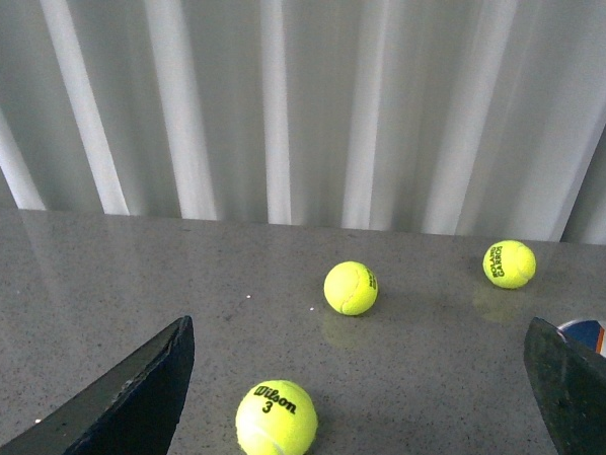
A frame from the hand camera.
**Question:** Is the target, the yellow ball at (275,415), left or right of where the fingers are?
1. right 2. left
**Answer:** 2. left

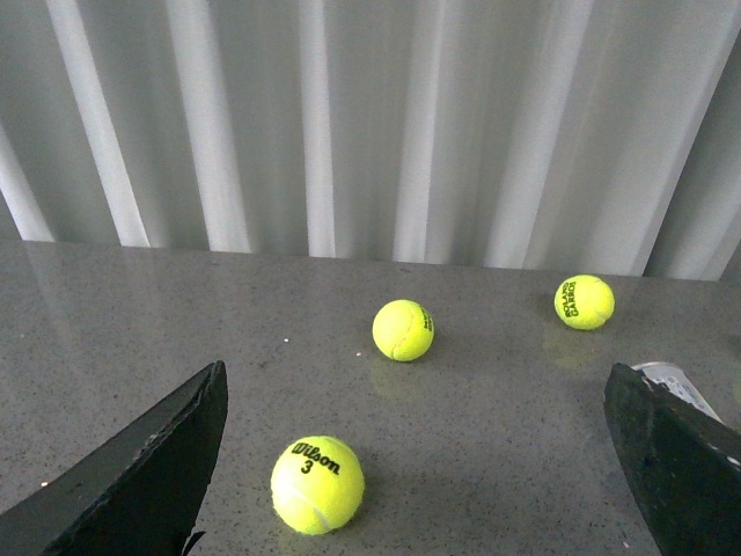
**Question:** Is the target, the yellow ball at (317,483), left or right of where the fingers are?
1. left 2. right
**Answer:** 1. left

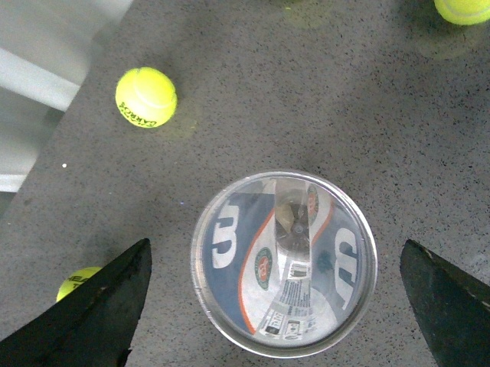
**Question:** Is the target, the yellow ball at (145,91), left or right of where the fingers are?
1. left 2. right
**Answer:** 1. left

